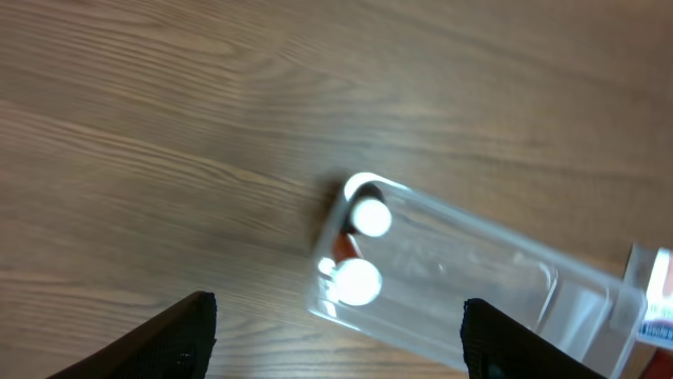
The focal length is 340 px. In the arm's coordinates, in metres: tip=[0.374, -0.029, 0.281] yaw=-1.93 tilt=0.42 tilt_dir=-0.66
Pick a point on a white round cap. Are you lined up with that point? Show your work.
White round cap: at (355, 275)
Going straight down, the gripper lands at: (302, 206)
Gap right in the picture: about 0.033 m
Gap up in the picture: about -0.035 m
Picture right, in the arm's axes = (cos(yaw), sin(yaw)) = (cos(-1.93), sin(-1.93)) = (-0.352, -0.936)
Picture up, in the arm's axes = (-sin(yaw), cos(yaw)) = (0.936, -0.352)
Move = gap right * picture right + gap up * picture up = 0.033 * (-0.352, -0.936) + (-0.035) * (0.936, -0.352) = (-0.044, -0.019) m
Target = tip + move = (0.374, -0.029) + (-0.044, -0.019) = (0.330, -0.048) m
Length of the move = sqrt((-0.044)^2 + (-0.019)^2) = 0.048 m
Lined up (within 0.02 m)? 0.048 >= 0.02, so no
